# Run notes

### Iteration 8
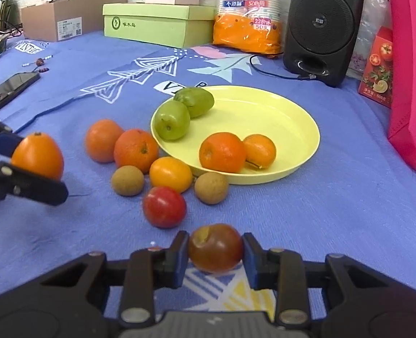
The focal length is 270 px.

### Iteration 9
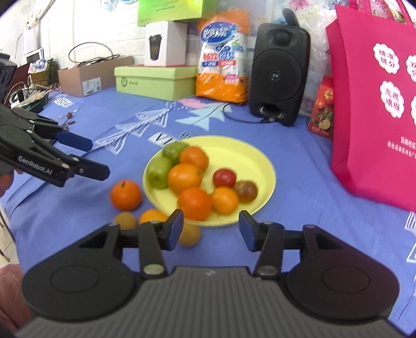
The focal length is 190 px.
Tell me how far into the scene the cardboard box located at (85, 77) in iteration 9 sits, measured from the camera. Roughly 0.545 m.
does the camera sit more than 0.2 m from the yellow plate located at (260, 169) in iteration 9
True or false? True.
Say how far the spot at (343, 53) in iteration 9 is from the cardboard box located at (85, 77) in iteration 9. The distance is about 0.768 m.
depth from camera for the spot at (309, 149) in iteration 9 Estimated at 0.334 m.
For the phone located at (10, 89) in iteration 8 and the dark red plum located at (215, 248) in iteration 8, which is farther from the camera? The phone, by depth.
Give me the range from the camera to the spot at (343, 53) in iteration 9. 0.246 m.
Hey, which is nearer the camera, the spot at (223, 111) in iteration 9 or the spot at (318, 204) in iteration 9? I'd say the spot at (318, 204) in iteration 9.
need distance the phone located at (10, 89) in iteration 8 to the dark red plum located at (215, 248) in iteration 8 roughly 0.451 m
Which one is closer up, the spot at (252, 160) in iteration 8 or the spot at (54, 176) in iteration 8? The spot at (54, 176) in iteration 8 is closer.
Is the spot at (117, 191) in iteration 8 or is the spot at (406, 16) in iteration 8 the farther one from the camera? My answer is the spot at (406, 16) in iteration 8.
